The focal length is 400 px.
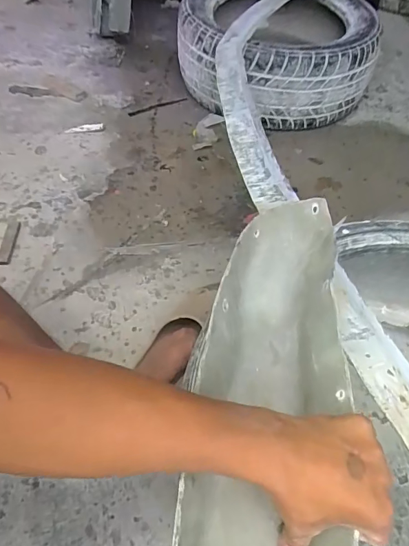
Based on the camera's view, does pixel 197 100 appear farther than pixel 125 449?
Yes

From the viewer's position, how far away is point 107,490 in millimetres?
623

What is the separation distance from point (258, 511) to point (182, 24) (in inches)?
48.62

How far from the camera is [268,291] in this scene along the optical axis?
19.66 inches

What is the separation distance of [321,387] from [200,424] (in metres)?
0.151

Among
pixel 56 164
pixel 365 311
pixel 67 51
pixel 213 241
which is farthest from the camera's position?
pixel 67 51

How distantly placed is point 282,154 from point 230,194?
24.7cm

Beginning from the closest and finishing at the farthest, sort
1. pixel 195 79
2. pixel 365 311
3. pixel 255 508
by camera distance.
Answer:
1. pixel 255 508
2. pixel 365 311
3. pixel 195 79

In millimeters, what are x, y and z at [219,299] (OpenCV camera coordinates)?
(16, 26, 398)

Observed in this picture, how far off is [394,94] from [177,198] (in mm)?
896

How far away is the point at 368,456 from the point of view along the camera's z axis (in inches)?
11.69

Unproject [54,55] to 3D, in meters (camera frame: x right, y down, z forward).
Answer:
(-0.528, -0.773, 1.473)

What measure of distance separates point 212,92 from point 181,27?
0.675 feet

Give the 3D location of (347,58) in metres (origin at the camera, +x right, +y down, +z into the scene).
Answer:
(0.385, -0.573, 1.051)

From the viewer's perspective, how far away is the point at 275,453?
0.909ft

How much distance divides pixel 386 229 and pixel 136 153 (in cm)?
76.7

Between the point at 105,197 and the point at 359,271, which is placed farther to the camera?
the point at 105,197

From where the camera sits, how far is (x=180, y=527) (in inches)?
11.60

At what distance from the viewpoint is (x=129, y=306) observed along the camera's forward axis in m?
0.825

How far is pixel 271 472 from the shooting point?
27.5 centimetres

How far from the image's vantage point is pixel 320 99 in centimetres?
111.1

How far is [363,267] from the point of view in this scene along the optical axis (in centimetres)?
72.8

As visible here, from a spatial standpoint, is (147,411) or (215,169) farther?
(215,169)
